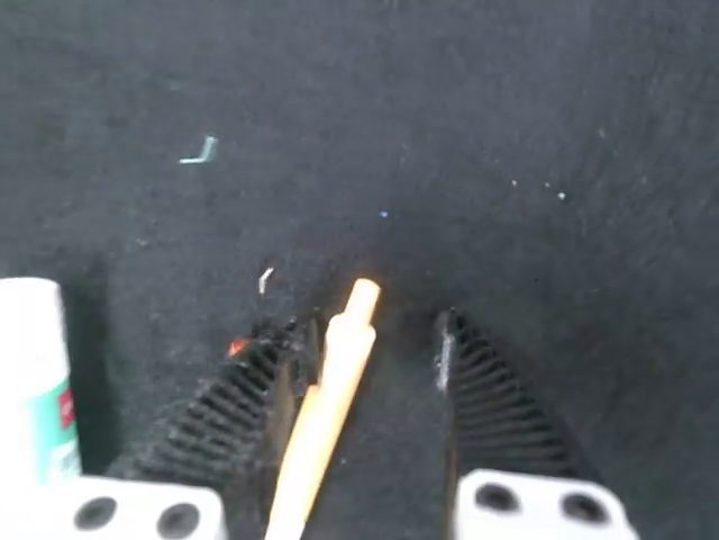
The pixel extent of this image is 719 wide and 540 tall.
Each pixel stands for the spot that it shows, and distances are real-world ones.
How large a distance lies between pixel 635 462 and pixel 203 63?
5.55 inches

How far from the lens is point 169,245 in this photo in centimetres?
11.6

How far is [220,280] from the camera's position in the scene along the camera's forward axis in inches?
4.65

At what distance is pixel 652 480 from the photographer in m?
0.13

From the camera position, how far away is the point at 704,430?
12.9 centimetres

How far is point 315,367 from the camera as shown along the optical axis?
0.394 ft

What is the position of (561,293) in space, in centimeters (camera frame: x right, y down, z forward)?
(4.8, 0.7, 11.9)

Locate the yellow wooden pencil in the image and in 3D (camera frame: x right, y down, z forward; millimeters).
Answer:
[326, 405], at (-6, 35, 126)

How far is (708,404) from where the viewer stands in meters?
0.13

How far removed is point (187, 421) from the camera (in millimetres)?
94

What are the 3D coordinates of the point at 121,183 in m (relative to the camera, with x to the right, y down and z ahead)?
(-0.050, -0.017, 0.112)

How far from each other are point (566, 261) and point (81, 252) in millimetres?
110

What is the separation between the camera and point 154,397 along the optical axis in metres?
0.13

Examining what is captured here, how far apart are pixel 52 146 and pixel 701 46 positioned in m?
0.14

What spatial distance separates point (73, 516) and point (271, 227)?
0.211 ft
